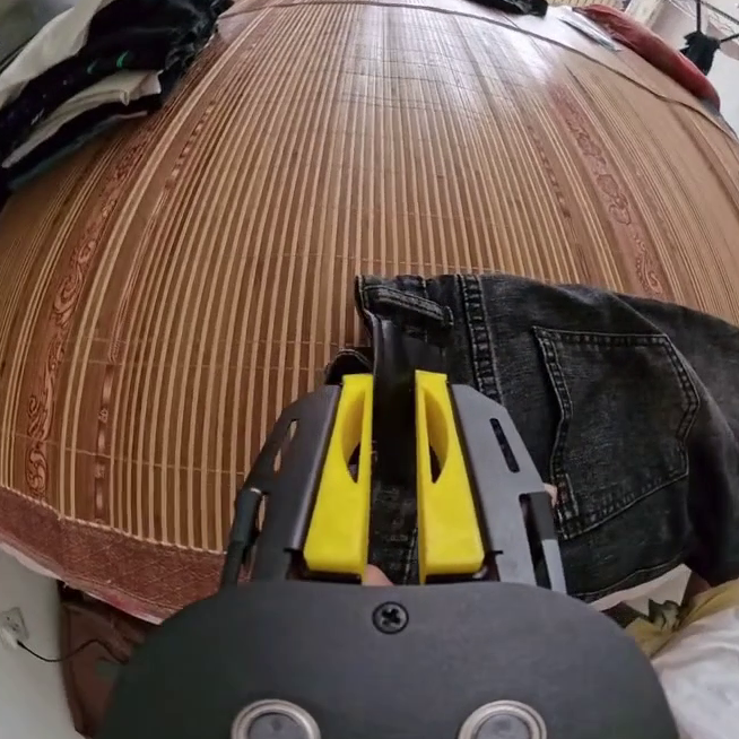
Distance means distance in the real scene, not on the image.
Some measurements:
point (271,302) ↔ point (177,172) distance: 0.263 m
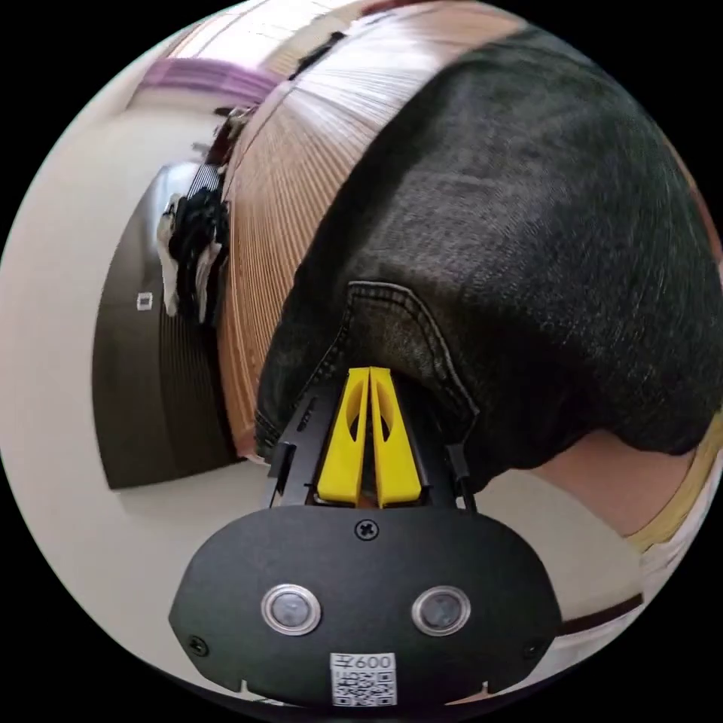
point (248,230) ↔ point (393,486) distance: 0.661 m
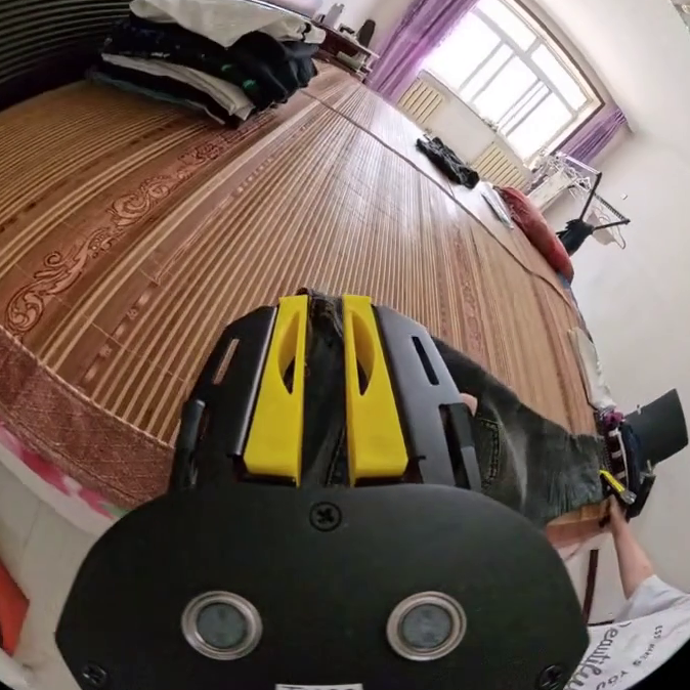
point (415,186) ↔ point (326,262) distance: 0.675 m
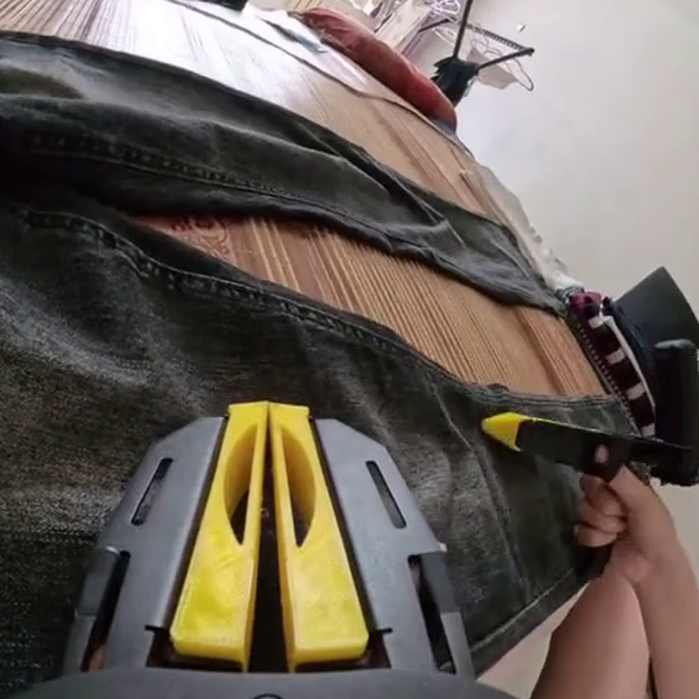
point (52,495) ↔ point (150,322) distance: 0.112 m
